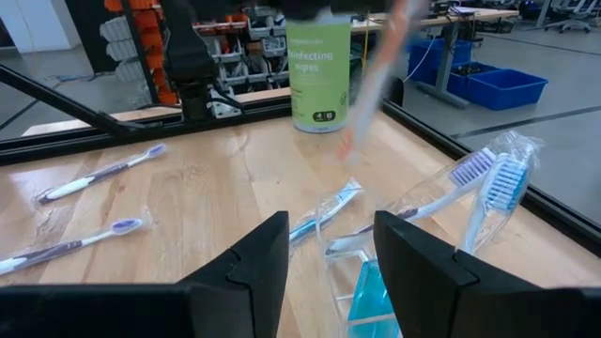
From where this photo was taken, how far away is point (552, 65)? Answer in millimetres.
3562 millimeters.
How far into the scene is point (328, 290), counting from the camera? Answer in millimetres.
283 millimeters.
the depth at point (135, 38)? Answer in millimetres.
2179 millimeters.
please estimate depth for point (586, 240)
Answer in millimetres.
305 millimeters.
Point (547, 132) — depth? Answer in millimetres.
2242 millimeters.
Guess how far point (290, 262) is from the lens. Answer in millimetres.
313 millimeters.
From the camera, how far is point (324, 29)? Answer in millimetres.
461 millimeters.
